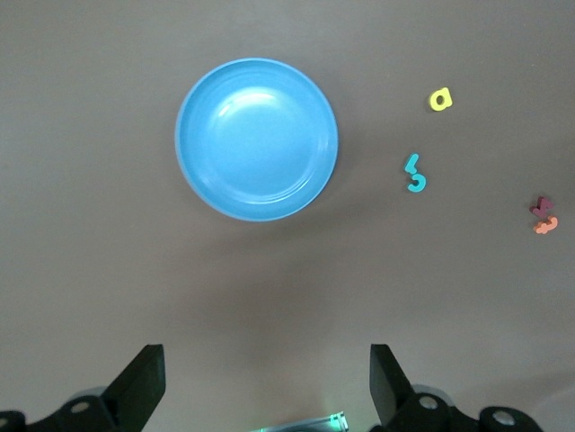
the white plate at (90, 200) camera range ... no white plate in view
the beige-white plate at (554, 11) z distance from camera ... beige-white plate not visible
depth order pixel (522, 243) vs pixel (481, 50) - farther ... pixel (522, 243)
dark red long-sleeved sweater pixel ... not in this picture
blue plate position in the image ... (256, 139)
